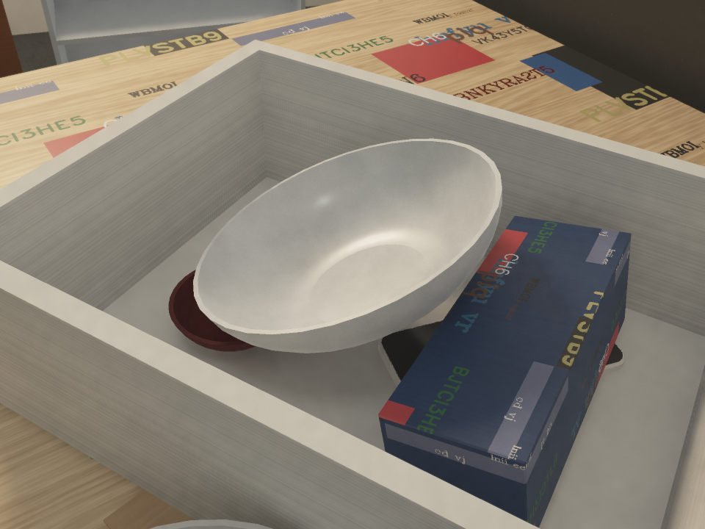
The distance separating the bowl at (352, 246) and the box at (514, 365) is roughly 6 inches.
Relative to the camera, the bowl at (352, 246) is deeper than the box at (514, 365) by 5 inches.
The spot at (233, 115) lies at roughly 22 inches from the camera.
The distance separating the spot at (196, 284) and the spot at (641, 372) is roughly 11 inches.
From the camera's viewpoint, the closer of the spot at (641, 372) and the spot at (379, 461) is the spot at (379, 461).
The estimated depth of the spot at (196, 284) from the camera is 17 inches.
The estimated depth of the spot at (254, 527) from the camera is 13 inches.
The range from the camera to the spot at (483, 397) is 14 inches.
